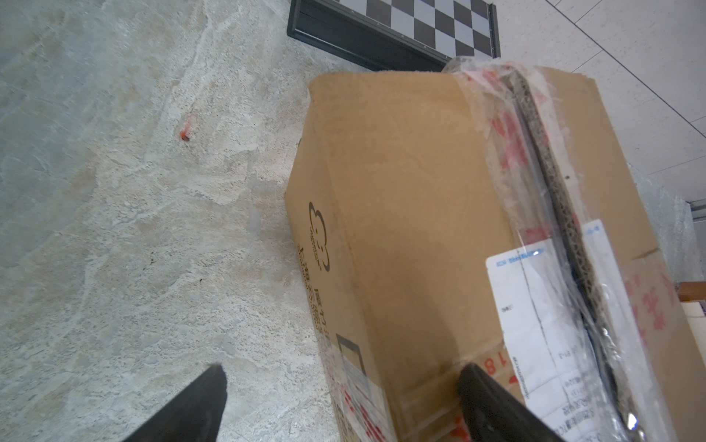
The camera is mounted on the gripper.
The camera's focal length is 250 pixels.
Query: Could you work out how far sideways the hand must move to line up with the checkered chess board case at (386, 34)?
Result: right by 48 millimeters
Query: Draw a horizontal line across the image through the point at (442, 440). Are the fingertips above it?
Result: yes
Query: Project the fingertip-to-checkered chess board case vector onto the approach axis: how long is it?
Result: 233 millimeters
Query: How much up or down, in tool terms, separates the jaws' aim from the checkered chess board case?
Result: up by 144 millimeters
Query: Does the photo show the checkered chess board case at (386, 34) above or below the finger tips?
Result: above
